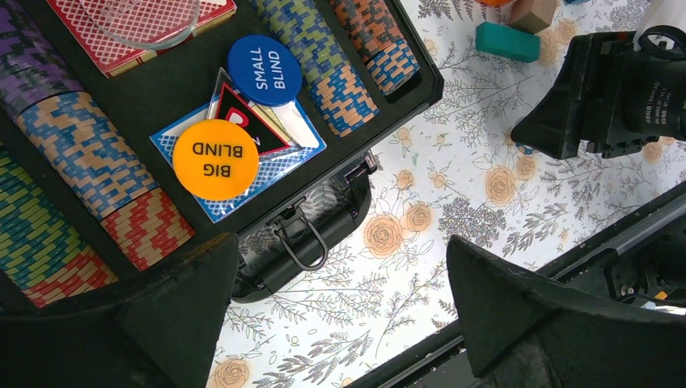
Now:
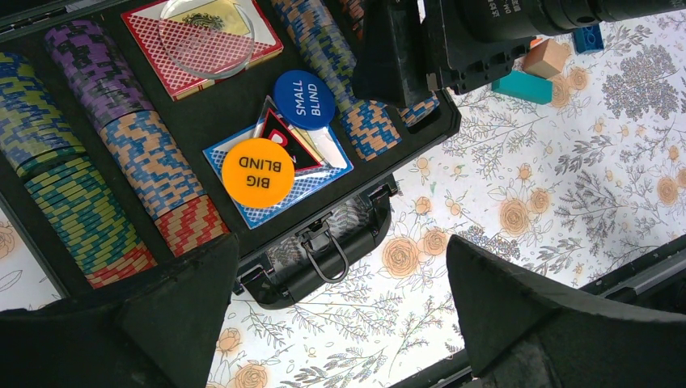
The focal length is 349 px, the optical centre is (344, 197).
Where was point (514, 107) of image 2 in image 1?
[499, 66]
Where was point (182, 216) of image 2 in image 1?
[131, 215]
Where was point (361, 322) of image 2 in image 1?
[344, 306]
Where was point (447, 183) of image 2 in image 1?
[430, 153]
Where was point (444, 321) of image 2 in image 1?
[430, 297]
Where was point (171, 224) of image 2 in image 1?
[119, 225]
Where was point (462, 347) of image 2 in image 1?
[450, 322]
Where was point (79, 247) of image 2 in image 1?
[8, 260]
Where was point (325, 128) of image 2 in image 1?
[292, 103]
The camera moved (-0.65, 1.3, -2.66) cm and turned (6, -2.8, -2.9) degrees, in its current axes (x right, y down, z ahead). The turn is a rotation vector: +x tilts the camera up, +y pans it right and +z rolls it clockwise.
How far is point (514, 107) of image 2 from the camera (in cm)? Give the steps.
Match in image 1: (499, 66)
Lens distortion: small
Without the rotation = (499, 66) rotated by (-6, 2.8, 2.9) degrees = (520, 112)
Parallax in x = 520 − 514 = 6 px, too small to triangulate
Depth ≈ 40.2 cm
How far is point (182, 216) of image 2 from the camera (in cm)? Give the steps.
Match in image 1: (131, 215)
Lens distortion: small
Without the rotation = (131, 215) rotated by (-6, 2.8, 2.9) degrees = (150, 241)
Parallax in x = 150 − 182 = -32 px
Pixels from centre = 150 − 344 = -194 px
Depth = (focal length × move right − pixels from centre × move ahead) ÷ parallax = (349 × (-0.65) − (-194) × (-2.66)) ÷ (-32) = (-226.85 − 516.04) ÷ (-32) = -742.89 ÷ (-32) = 23.2 cm
